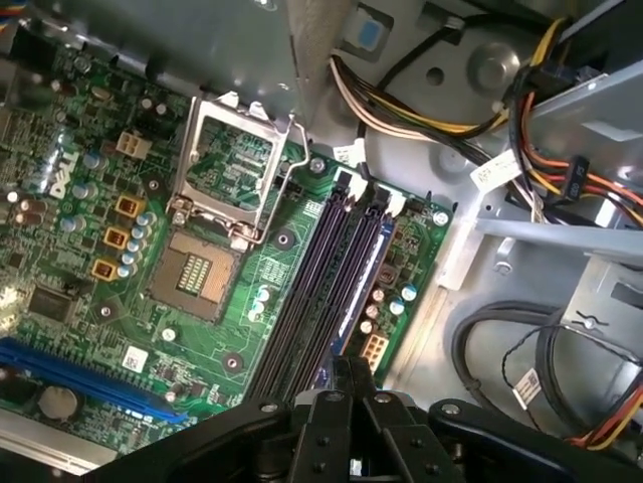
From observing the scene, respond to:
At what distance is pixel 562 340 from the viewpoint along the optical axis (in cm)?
23.5

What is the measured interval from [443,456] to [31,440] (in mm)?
231

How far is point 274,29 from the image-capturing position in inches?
3.72

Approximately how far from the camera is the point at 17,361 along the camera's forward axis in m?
0.21

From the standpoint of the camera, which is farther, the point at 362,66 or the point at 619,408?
the point at 362,66

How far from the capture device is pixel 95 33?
19.7cm

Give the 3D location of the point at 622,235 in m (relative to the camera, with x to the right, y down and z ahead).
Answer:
(0.085, -0.003, 0.111)

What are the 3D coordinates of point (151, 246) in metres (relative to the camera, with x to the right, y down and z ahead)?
(-0.093, 0.000, 0.214)

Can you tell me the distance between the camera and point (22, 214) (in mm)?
201

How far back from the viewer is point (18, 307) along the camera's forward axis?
0.22m

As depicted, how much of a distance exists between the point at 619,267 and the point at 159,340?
23.3 cm

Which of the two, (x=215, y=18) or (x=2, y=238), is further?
(x=2, y=238)

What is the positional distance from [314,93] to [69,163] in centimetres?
13.6

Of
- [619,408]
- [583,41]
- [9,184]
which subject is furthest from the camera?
[9,184]

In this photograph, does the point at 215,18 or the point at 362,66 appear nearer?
the point at 215,18

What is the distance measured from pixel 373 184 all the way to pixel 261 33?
0.12 meters

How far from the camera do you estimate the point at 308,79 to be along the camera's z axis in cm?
15.2

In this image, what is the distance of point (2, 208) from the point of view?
0.21m

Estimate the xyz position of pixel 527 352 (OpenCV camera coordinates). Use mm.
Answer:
(125, 65, 239)

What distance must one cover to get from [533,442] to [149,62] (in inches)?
9.18

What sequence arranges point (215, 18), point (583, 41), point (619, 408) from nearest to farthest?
point (215, 18)
point (583, 41)
point (619, 408)

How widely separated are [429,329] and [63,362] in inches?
8.17

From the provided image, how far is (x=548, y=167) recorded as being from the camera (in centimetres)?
19.3
